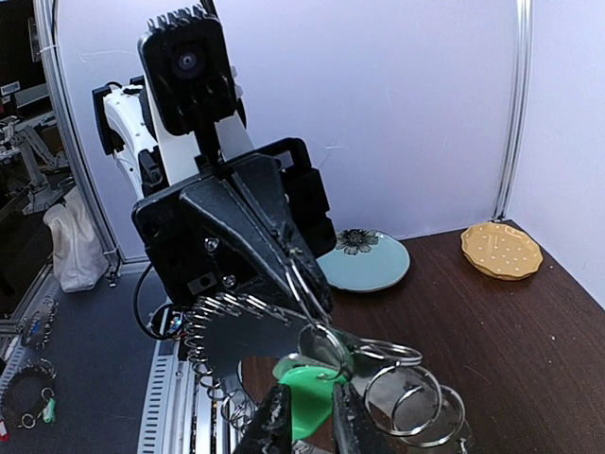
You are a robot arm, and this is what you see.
- gripper line to the green tag located at (312, 383), vertical (wrist cam) (mm; use signs: + is up): +6
